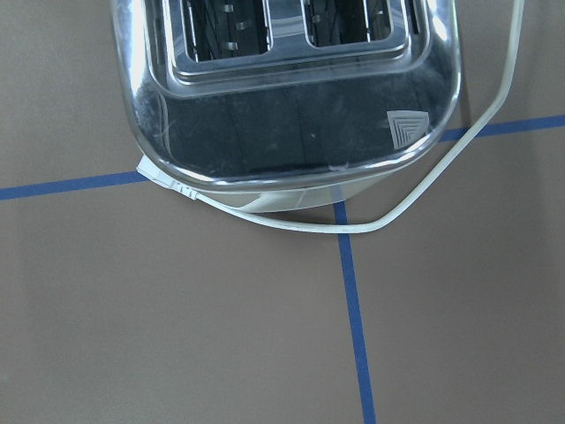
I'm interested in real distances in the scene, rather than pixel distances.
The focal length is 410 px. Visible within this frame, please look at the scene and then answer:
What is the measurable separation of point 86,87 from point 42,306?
198mm

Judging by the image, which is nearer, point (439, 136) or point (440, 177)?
point (439, 136)

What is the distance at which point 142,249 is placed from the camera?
35.9 cm

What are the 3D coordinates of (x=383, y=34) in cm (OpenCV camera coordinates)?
(4.6, -8.2, 18.7)

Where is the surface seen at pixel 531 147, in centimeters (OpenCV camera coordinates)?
(22.1, -5.9, 36.2)

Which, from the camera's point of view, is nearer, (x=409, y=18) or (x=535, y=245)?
(x=409, y=18)

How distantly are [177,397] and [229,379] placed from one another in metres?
0.047

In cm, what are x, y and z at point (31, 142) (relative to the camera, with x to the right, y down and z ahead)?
(-22.4, -6.3, 36.5)

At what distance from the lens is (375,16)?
7.67 inches

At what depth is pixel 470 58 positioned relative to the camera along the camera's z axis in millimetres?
367

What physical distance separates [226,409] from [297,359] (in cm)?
7.5

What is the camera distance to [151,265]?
358 millimetres

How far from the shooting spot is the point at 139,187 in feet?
1.190

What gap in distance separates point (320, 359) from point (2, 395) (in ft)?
0.910

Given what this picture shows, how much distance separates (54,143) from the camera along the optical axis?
0.365 m

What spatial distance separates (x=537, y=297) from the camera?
0.354m

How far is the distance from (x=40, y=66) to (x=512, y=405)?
1.681ft

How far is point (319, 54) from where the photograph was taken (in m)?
0.178

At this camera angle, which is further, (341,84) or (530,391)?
(530,391)

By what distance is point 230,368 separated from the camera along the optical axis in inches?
13.90

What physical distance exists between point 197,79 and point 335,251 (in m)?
0.219
